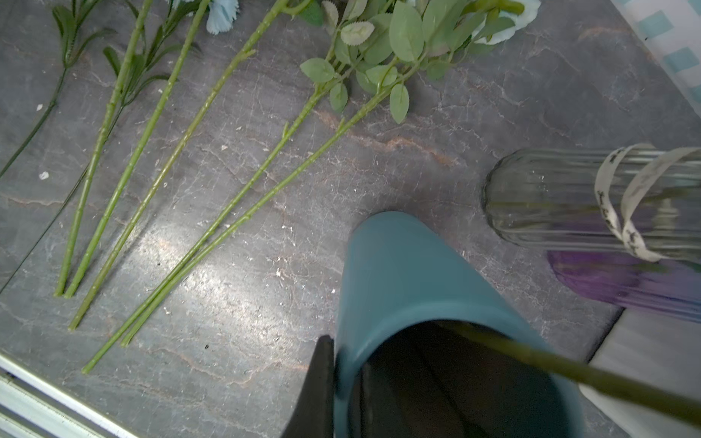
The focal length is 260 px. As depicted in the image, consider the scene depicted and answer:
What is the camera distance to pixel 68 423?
258 mm

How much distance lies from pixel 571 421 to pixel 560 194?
0.189 m

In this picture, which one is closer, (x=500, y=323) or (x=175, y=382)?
(x=500, y=323)

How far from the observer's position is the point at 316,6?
0.218 m

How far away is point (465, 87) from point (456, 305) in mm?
289

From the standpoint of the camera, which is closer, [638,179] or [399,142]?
[638,179]

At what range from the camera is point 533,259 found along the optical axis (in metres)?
0.337

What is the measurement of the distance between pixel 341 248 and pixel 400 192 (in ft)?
0.300

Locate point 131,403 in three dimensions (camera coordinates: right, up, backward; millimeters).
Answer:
(-232, -182, -266)

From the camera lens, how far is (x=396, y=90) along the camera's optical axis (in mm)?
241

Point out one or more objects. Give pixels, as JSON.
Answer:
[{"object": "teal vase", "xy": [408, 273]}]

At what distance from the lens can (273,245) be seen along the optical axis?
27.7 cm

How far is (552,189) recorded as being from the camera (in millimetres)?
227

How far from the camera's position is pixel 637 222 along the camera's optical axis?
0.582 ft

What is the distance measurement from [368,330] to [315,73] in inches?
8.51

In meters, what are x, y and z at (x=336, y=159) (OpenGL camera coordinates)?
(-0.016, 0.061, -0.280)

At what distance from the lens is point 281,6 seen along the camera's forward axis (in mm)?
211

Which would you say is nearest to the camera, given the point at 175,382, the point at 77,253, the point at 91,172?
the point at 91,172
